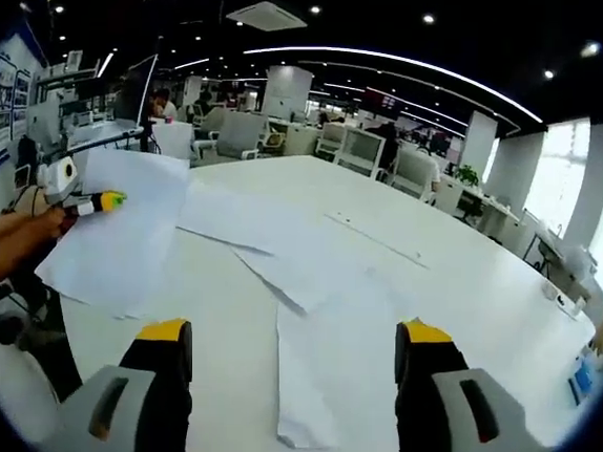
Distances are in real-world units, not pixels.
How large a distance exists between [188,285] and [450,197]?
3102 mm

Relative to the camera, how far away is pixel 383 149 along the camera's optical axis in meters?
2.267

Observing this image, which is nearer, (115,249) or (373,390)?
(373,390)

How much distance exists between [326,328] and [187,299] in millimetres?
179

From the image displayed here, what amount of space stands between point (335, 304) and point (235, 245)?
0.624 ft

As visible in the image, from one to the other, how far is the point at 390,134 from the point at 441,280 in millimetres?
2336

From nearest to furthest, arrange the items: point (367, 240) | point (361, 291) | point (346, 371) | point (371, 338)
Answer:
1. point (346, 371)
2. point (371, 338)
3. point (361, 291)
4. point (367, 240)

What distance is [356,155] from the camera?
7.336ft

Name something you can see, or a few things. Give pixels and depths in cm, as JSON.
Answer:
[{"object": "counter", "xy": [461, 276], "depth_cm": 42.6}, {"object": "scattered papers", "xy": [304, 276], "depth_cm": 33.5}]

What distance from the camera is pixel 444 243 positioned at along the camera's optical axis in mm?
569

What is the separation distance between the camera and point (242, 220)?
438 millimetres

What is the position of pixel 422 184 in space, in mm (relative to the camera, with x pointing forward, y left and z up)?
(2104, -1315, 452)

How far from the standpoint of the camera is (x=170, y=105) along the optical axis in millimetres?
2626

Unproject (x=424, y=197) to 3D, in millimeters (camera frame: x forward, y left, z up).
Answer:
(2168, -1372, 313)

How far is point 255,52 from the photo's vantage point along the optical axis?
4.270 m

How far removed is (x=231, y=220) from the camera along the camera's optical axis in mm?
428

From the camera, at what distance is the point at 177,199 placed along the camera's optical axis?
345 millimetres

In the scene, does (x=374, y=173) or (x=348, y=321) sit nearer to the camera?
(x=348, y=321)
